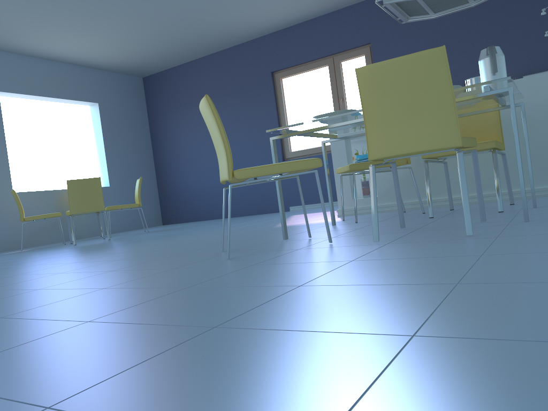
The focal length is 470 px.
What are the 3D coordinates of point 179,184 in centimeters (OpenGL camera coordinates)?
(-155, 34, -774)

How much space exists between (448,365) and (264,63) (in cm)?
651

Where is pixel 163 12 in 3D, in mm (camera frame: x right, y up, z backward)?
(-1267, 2218, -5442)

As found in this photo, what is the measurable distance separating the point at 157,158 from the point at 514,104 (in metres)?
6.71

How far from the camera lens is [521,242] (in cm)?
145

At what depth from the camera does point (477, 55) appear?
208 inches

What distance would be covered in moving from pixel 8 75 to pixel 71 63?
3.20ft

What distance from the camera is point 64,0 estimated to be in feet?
15.9

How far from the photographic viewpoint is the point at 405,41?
5.67 meters

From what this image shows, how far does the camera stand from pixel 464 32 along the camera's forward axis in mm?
5323

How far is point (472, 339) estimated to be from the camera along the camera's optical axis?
676mm

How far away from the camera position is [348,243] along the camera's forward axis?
2018 mm

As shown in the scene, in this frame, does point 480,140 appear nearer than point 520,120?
Yes

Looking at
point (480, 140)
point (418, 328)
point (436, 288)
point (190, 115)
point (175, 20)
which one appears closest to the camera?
point (418, 328)

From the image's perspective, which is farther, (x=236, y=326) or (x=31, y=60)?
(x=31, y=60)

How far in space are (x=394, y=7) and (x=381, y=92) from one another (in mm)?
2245

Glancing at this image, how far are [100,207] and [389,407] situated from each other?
5139mm

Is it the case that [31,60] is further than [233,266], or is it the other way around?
[31,60]

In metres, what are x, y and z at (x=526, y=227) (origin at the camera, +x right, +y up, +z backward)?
(0.95, -0.08, -1.78)

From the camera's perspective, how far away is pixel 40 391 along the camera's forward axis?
694 mm

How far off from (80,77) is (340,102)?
3.81 metres

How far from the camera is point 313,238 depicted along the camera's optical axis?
2.42 metres

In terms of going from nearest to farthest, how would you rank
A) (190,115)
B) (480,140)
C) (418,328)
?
(418,328)
(480,140)
(190,115)
